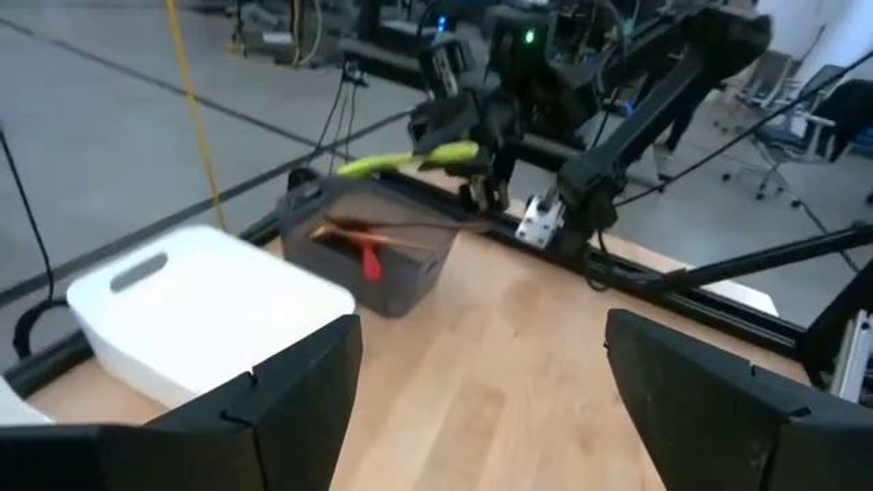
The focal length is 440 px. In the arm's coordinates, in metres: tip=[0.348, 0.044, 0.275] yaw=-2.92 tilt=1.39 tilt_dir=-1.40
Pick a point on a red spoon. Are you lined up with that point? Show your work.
Red spoon: pixel (364, 255)
Spot straight below the gripper: below the image
Gap right in the image: about -0.048 m
Gap up in the image: about 0.352 m
Image right, in the arm's axes = (cos(yaw), sin(yaw)) = (cos(-2.92), sin(-2.92)) = (-0.976, -0.220)
Image up, in the arm's axes = (-sin(yaw), cos(yaw)) = (0.220, -0.976)
Move = gap right * image right + gap up * image up = -0.048 * (-0.976, -0.220) + 0.352 * (0.220, -0.976) = (0.124, -0.333) m
New position = tip + move = (0.348, 0.044) + (0.124, -0.333) = (0.472, -0.289) m
Distance to move = sqrt(0.124^2 + (-0.333)^2) = 0.355 m
Lined up (within 0.02 m)? 0.355 >= 0.02, so no
